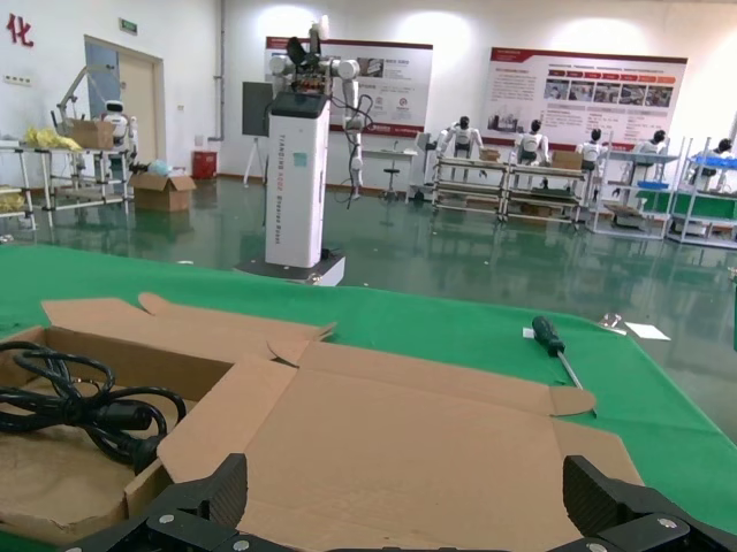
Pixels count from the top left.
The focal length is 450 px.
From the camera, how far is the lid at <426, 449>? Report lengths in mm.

333 millimeters.

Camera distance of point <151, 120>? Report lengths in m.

5.839 meters.

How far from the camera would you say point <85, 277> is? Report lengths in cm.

76.5 centimeters.

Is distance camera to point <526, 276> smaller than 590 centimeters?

Yes.

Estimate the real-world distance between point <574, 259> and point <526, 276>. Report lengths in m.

0.950 meters.

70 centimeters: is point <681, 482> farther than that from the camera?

No.

